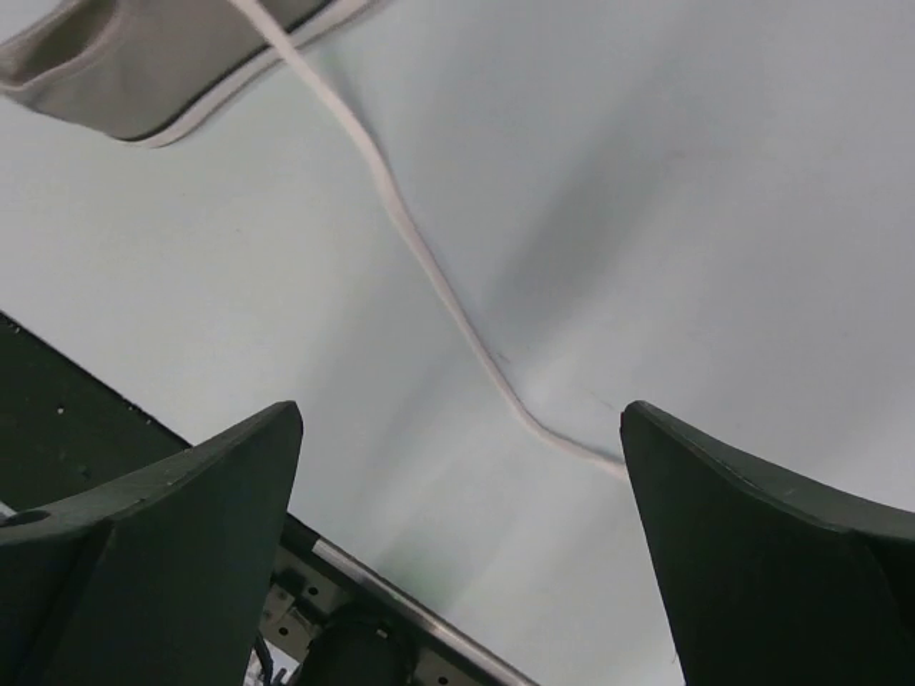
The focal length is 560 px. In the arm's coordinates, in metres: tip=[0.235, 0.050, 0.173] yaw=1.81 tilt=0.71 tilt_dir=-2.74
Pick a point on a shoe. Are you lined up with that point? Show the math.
Shoe: pixel (132, 70)
Spot straight below the gripper: (504, 322)
Error right in the picture ≈ -0.166 m
Error up in the picture ≈ 0.123 m
Picture right, in the arm's axes = (cos(yaw), sin(yaw)) = (cos(1.81), sin(1.81)) = (-0.237, 0.972)
Picture up, in the arm's axes = (-sin(yaw), cos(yaw)) = (-0.972, -0.237)
Move = error right * picture right + error up * picture up = -0.166 * (-0.237, 0.972) + 0.123 * (-0.972, -0.237) = (-0.080, -0.191) m
Target = tip + move = (0.235, 0.050) + (-0.080, -0.191) = (0.155, -0.141) m
Distance to move = sqrt((-0.080)^2 + (-0.191)^2) = 0.207 m
Lined up (within 0.02 m)? 0.207 >= 0.02, so no
